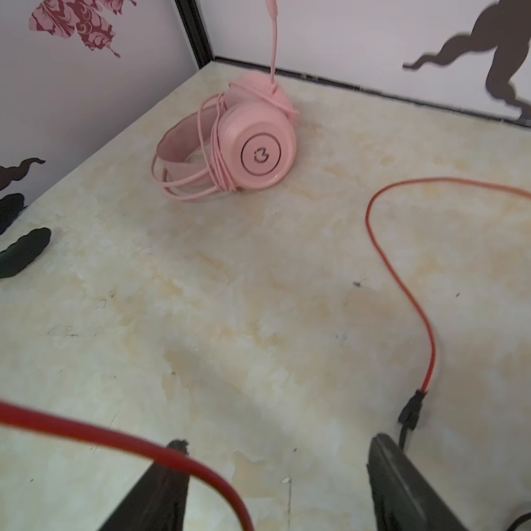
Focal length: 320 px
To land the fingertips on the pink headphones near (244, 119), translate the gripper 3.2 cm left, 6.7 cm up and 34.0 cm forward.
